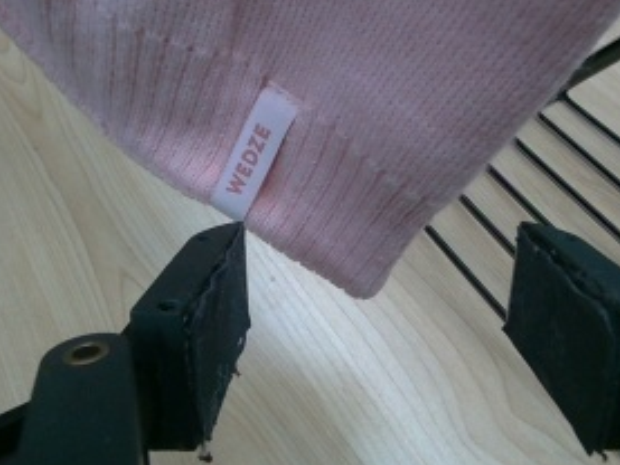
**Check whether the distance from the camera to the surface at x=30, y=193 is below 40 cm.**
yes

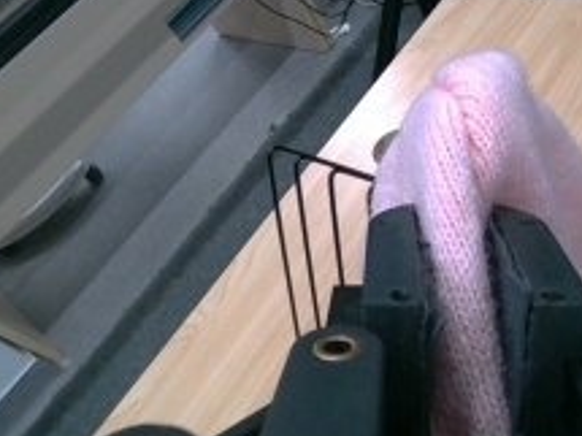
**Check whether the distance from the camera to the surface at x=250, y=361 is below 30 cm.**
no

